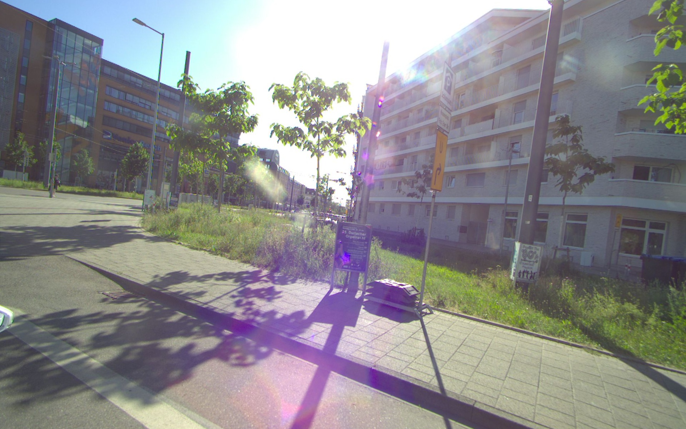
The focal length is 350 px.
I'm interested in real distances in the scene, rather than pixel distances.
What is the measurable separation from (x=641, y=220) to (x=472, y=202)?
12.7 m

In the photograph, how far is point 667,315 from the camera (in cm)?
636

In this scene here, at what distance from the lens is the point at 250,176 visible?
39.9 metres

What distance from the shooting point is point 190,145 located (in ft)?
46.1

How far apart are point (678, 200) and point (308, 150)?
2270cm

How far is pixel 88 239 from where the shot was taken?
29.5 ft

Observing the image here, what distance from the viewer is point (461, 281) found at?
360 inches

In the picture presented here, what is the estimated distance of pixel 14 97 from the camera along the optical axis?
6372 cm

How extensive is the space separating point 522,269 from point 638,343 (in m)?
3.05

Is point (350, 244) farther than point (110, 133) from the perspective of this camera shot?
No

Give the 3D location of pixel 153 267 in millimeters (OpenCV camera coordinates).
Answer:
(-3766, 823, 6931)

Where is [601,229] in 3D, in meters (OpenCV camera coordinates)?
(16.61, 0.33, 22.81)

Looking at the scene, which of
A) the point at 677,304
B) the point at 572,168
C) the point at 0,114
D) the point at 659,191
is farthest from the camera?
the point at 0,114

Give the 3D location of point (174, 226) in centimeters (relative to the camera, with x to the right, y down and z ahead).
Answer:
(-606, 8, 1257)

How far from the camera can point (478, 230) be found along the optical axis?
111 ft

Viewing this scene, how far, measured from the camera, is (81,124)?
70101 mm

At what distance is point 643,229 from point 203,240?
26130 mm

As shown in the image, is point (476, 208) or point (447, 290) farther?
point (476, 208)

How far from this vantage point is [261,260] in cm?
836

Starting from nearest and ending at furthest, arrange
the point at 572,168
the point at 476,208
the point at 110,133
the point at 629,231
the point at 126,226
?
the point at 126,226 < the point at 572,168 < the point at 629,231 < the point at 476,208 < the point at 110,133

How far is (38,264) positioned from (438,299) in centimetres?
733

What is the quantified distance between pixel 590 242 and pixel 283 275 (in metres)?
23.7

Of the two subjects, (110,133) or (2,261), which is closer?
(2,261)
